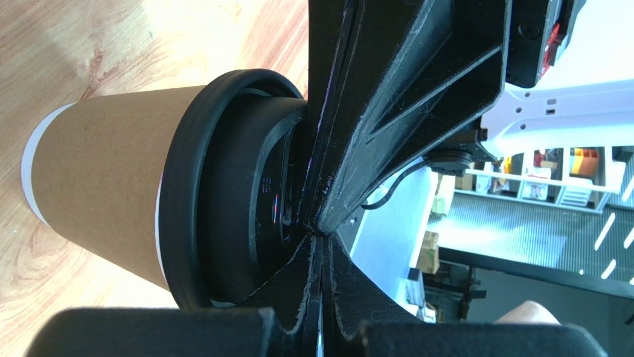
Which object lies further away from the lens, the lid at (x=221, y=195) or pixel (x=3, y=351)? Pixel (x=3, y=351).
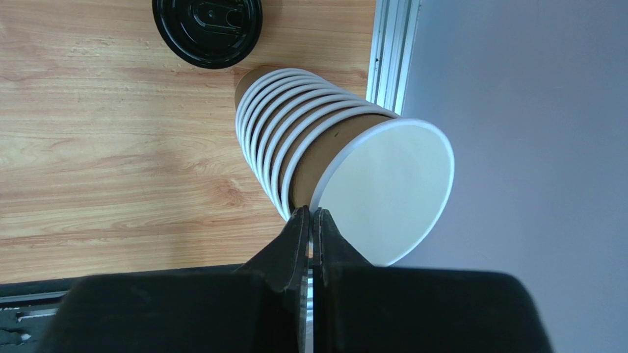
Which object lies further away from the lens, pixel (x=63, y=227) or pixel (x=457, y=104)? Pixel (x=63, y=227).
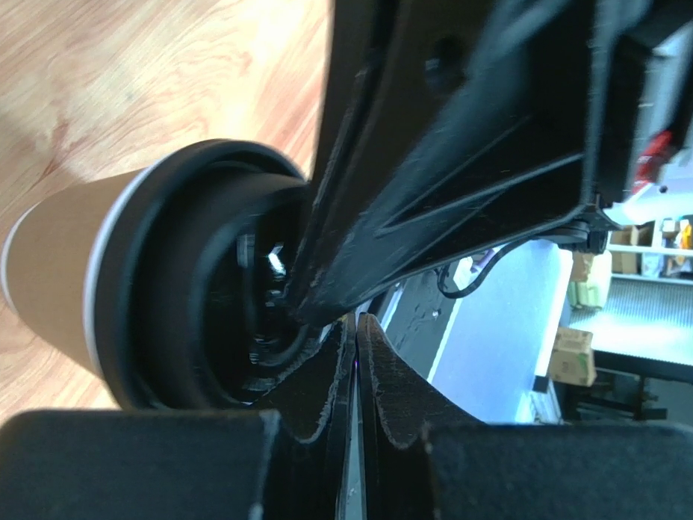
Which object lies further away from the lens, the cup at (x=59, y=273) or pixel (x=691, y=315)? Pixel (x=691, y=315).
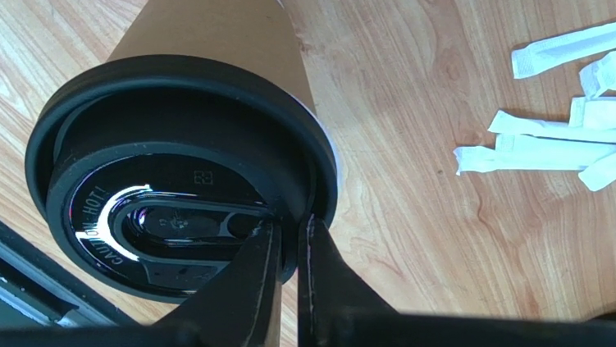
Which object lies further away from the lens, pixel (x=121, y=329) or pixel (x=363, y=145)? Pixel (x=363, y=145).
